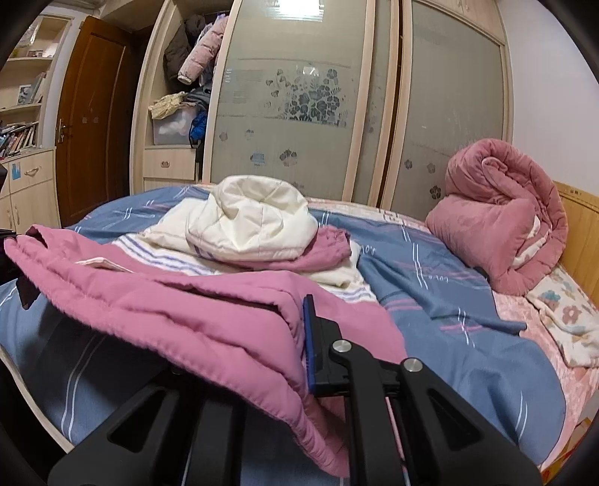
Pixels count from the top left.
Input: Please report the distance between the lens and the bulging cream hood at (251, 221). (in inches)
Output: 16.6 in
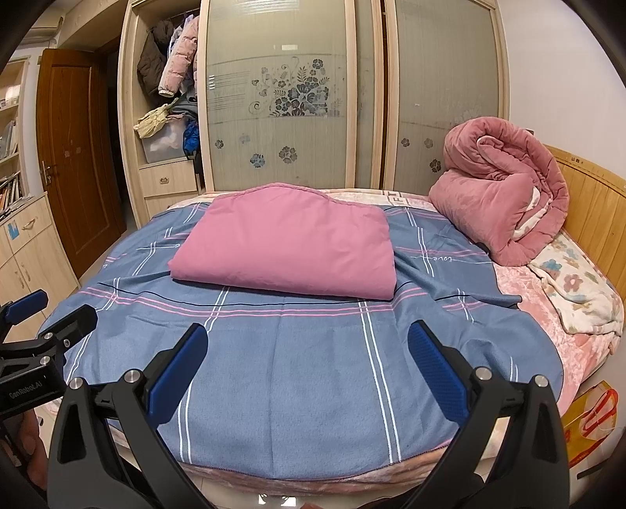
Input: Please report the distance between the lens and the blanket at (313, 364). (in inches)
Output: 14.8 in
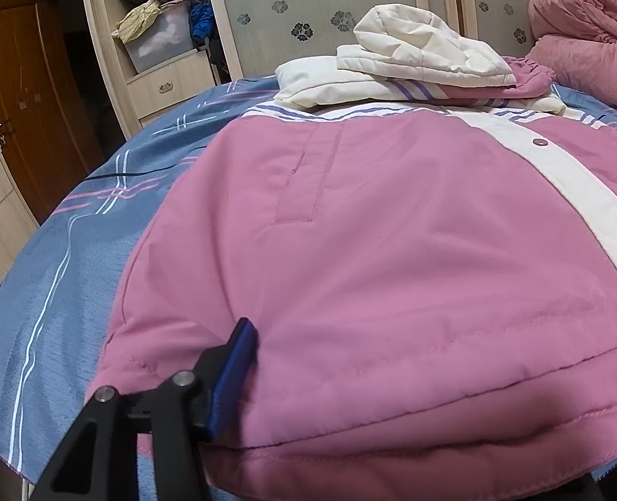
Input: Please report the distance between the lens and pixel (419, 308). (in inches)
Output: 3.4 in
